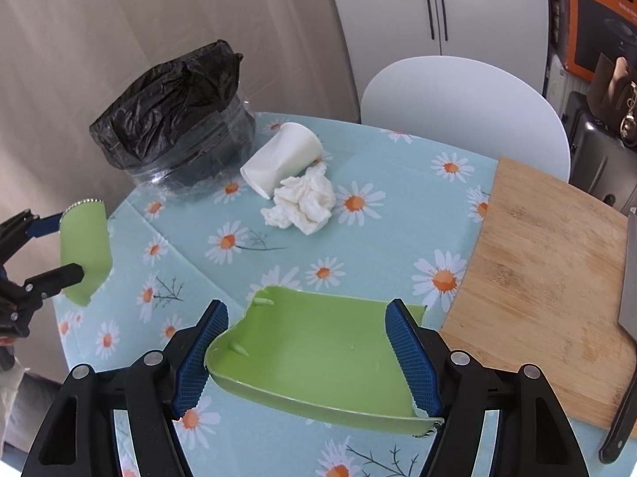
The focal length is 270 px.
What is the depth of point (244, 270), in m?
0.29
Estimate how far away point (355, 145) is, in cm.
36.6
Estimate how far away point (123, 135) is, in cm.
26.2
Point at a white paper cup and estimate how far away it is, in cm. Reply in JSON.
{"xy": [295, 146], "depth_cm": 31.2}
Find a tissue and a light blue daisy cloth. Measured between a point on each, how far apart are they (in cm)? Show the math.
Tissue: at (305, 201), depth ≈ 28.9 cm
Light blue daisy cloth: at (401, 232), depth ≈ 26.5 cm
Gap in the image plane ≈ 10.3 cm
Depth gap = 28.9 − 26.5 = 2.4 cm
Distance = √(gap in the image plane² + depth gap²) = √(10.3² + 2.4²) = 10.6 cm
